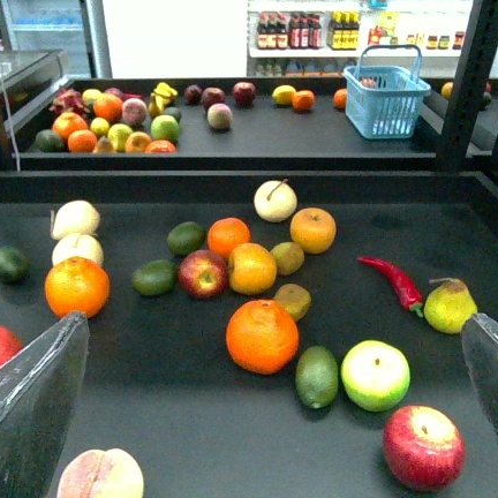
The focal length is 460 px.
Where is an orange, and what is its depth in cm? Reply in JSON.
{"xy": [261, 336], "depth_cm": 60.2}
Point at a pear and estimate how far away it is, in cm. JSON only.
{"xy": [451, 303], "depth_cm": 67.3}
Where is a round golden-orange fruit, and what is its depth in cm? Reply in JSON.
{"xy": [254, 269], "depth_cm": 75.4}
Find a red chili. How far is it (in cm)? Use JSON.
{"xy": [391, 279], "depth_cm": 79.0}
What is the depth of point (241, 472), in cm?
51.3
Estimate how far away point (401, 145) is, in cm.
139.2
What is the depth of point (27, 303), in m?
0.75
